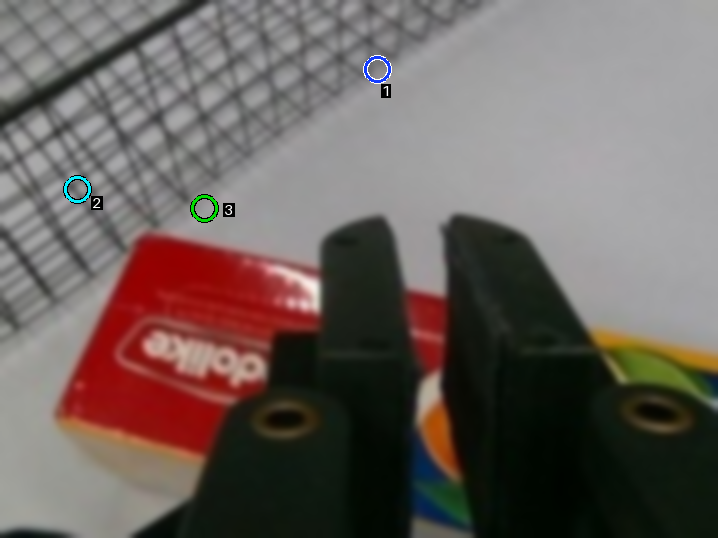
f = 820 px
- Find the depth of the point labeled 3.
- About 27.2 centimeters from the camera.
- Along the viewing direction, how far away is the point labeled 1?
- Estimated at 29.8 centimeters.
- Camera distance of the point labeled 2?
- 27.8 centimeters, roughly.
